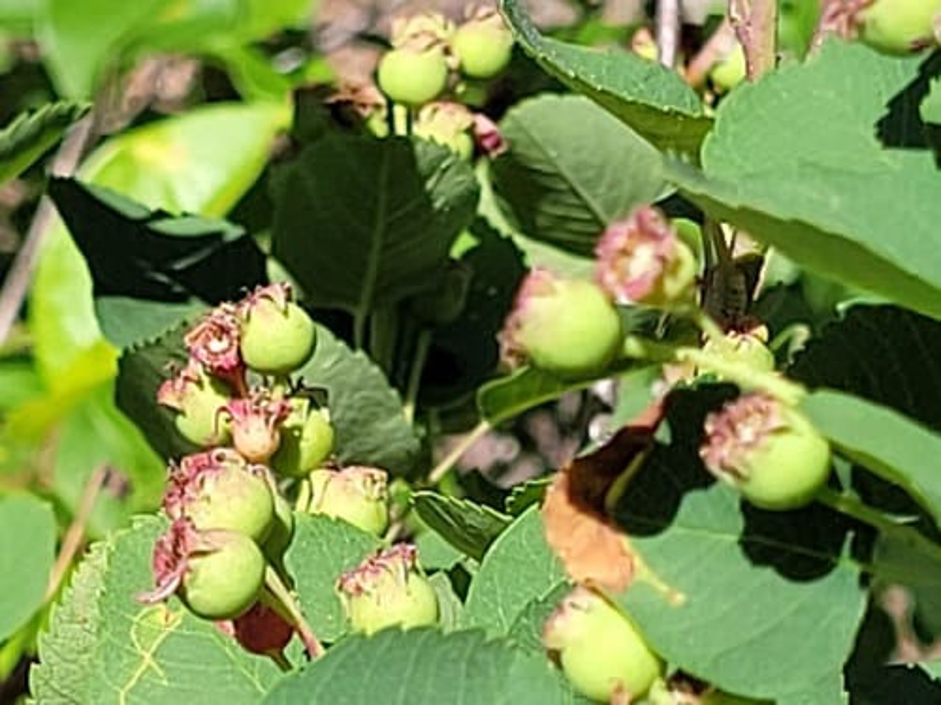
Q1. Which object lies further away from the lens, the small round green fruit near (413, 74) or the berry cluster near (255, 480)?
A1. small round green fruit

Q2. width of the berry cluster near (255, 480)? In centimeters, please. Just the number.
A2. 2.0

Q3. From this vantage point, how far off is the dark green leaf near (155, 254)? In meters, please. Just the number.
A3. 0.391

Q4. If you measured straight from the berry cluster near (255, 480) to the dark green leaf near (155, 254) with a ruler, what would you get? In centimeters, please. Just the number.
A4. 11.5

